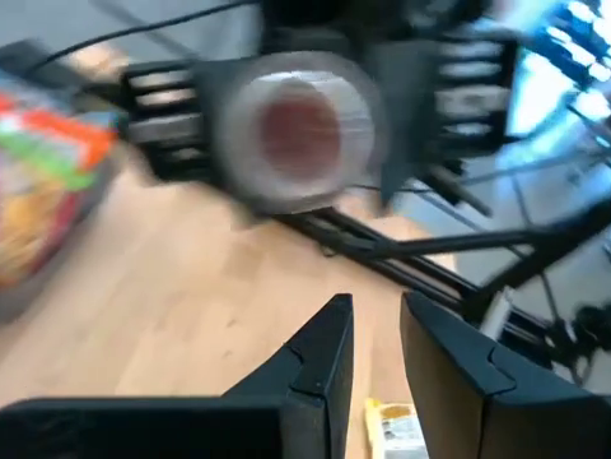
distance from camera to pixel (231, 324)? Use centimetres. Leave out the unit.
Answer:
49.2
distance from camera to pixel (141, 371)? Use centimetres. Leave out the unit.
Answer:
41.7
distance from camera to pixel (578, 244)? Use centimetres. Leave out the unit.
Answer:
55.4
